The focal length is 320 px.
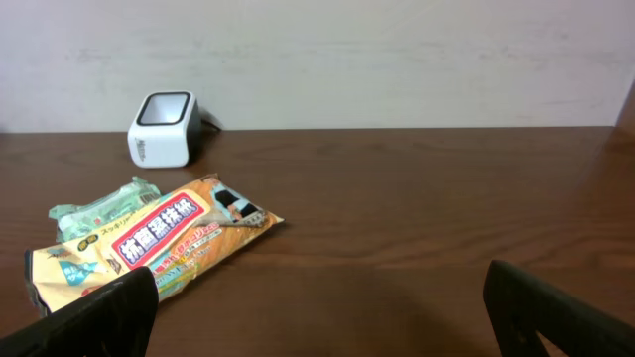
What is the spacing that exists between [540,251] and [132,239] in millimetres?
401

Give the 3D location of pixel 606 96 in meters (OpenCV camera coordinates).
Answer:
(0.522, -0.144, 0.570)

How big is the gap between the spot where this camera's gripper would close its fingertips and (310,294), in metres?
0.21

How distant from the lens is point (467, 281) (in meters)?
0.30

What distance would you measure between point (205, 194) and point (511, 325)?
29.9cm

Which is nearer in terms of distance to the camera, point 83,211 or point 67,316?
point 67,316

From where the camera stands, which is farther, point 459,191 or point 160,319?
point 459,191

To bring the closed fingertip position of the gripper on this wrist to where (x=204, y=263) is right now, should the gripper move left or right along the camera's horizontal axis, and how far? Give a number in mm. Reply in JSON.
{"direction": "left", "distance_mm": 102}

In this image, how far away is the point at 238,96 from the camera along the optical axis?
1.918ft

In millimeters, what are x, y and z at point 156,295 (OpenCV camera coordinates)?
(-46, 35, 94)

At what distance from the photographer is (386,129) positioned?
23.67 inches

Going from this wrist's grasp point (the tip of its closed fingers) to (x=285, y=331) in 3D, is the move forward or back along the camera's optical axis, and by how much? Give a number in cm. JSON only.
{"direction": "forward", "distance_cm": 16.4}

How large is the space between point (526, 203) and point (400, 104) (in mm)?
274

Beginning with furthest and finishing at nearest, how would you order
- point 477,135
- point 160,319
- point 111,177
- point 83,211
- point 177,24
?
point 477,135, point 177,24, point 111,177, point 83,211, point 160,319

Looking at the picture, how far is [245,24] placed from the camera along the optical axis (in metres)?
0.52

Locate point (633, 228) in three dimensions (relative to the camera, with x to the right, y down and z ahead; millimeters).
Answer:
(351, 57, 352)

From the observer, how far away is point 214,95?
0.58 m

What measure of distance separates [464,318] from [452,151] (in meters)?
0.32

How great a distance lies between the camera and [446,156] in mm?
506

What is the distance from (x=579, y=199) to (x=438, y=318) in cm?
28.1

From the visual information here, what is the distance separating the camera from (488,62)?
545 millimetres

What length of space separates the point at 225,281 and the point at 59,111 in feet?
1.81

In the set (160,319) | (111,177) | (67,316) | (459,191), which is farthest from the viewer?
(111,177)

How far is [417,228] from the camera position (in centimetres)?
36.2

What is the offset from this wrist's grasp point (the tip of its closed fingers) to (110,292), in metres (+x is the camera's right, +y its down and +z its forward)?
(-0.049, -0.007, -0.018)

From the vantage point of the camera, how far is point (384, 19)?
51.7cm

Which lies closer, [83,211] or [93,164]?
[83,211]
